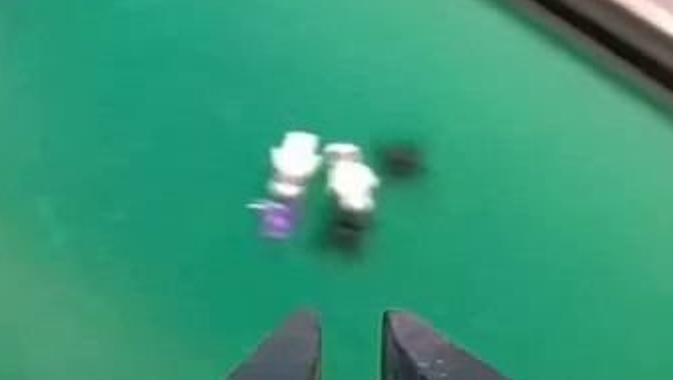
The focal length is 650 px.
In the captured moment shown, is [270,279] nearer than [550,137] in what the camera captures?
Yes

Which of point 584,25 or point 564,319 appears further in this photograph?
point 584,25

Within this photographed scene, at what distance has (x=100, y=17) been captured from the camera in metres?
0.386

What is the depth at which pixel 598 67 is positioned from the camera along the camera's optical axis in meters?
0.365

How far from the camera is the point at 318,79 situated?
365 millimetres

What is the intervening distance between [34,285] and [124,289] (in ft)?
0.155

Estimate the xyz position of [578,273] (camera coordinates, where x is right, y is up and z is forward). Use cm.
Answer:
(11.6, -4.0, 31.8)

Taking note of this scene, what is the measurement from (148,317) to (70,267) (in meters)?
0.050

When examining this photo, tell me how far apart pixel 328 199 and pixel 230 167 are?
0.055 meters

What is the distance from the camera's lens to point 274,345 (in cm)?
8.9

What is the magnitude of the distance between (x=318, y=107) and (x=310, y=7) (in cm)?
6.7

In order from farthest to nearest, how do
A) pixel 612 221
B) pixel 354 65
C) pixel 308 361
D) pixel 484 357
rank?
1. pixel 354 65
2. pixel 612 221
3. pixel 484 357
4. pixel 308 361

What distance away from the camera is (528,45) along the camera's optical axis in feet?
1.219

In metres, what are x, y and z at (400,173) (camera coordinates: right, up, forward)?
(0.033, 0.008, 0.341)

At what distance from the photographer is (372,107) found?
1.172ft

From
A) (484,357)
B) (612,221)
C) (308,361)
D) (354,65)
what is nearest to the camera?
(308,361)

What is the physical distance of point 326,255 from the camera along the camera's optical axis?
0.323 meters

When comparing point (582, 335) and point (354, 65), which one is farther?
point (354, 65)

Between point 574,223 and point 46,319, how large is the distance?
266mm

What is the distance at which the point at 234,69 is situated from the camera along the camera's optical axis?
1.211 feet

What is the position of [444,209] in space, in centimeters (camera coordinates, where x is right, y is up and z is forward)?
(5.4, -1.0, 33.2)

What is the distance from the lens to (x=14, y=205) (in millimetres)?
337

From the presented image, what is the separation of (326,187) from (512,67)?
0.405 ft
